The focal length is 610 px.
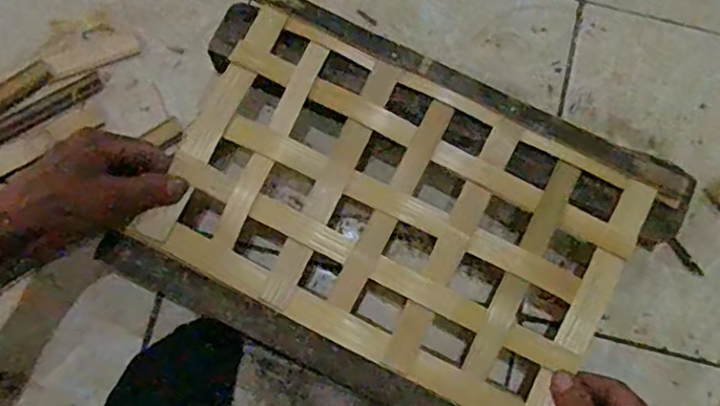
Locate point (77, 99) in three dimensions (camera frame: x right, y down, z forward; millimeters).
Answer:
(-248, -91, 541)

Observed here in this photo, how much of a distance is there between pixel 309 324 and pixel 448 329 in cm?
10.5

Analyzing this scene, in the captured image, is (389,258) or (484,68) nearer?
(389,258)

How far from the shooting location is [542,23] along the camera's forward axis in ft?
1.87

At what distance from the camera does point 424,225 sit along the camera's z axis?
474mm

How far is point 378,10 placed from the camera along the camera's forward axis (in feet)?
1.87

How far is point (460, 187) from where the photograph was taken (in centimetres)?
48.3

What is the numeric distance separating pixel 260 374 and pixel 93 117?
26.6 centimetres

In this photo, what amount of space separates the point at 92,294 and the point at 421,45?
360 mm

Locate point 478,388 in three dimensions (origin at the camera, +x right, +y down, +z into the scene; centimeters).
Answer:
(8.7, 13.6, 44.8)

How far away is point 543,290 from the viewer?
460mm

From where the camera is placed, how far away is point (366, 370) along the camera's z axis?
49.8cm

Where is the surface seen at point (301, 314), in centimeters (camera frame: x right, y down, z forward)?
(-4.4, 8.5, 46.2)

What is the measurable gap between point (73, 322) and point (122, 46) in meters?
0.24

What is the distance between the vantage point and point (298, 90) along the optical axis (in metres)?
0.49

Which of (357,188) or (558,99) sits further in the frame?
(558,99)

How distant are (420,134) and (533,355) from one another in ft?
0.62

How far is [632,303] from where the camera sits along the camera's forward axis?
0.52 meters

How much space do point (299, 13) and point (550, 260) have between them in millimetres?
280

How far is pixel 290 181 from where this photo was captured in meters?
0.48

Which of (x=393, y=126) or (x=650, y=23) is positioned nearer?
(x=393, y=126)
